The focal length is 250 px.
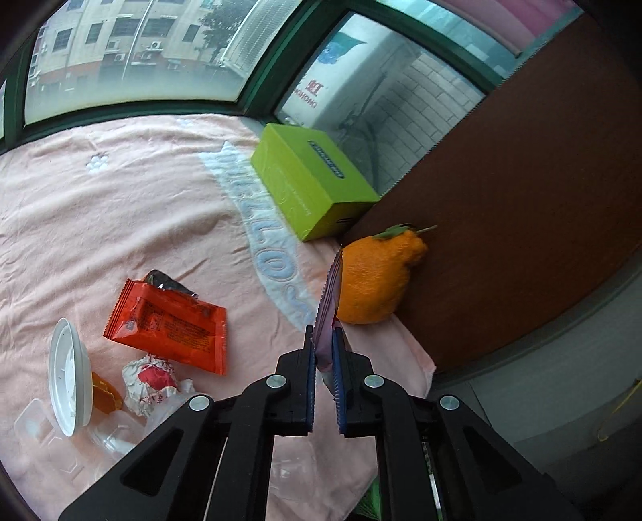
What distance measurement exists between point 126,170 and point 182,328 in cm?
27.0

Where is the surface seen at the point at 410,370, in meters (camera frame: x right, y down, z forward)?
(0.142, 0.154, 0.350)

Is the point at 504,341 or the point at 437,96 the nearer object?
the point at 504,341

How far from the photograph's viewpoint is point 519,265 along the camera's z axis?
255mm

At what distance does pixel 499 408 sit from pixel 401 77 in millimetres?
1297

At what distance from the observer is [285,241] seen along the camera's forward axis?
0.358 meters

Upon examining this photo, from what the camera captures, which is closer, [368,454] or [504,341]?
[368,454]

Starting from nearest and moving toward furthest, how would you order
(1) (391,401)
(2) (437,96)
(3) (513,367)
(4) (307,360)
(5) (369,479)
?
(1) (391,401) < (4) (307,360) < (5) (369,479) < (3) (513,367) < (2) (437,96)

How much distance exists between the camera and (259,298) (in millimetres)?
290

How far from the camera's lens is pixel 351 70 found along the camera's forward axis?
595 mm

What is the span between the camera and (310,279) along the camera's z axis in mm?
353

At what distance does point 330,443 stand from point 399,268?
22.2cm

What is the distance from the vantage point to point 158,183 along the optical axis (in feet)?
0.942

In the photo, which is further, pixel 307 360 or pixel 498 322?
pixel 498 322

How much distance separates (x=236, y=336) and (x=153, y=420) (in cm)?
13.1

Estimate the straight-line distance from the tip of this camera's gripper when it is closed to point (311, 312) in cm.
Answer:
19.5

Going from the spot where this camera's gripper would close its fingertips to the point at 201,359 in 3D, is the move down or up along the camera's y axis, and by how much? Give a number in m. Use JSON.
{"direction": "down", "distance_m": 0.041}

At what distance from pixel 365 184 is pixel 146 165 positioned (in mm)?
373

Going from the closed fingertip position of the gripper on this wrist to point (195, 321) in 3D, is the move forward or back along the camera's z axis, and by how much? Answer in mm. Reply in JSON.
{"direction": "forward", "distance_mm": 80}

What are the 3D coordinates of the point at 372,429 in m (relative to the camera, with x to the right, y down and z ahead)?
(0.015, 0.046, 0.061)

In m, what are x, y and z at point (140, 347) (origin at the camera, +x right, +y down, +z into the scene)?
(-0.148, 0.062, 0.157)

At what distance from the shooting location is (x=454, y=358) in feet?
1.176

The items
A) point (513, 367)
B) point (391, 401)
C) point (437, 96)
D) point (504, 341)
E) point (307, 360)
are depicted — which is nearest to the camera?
point (391, 401)

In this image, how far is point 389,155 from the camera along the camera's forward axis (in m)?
0.970

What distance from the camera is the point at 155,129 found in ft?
1.061

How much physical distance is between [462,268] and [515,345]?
0.445 meters

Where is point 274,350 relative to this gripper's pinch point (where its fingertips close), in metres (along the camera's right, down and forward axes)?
(-0.051, 0.053, 0.134)
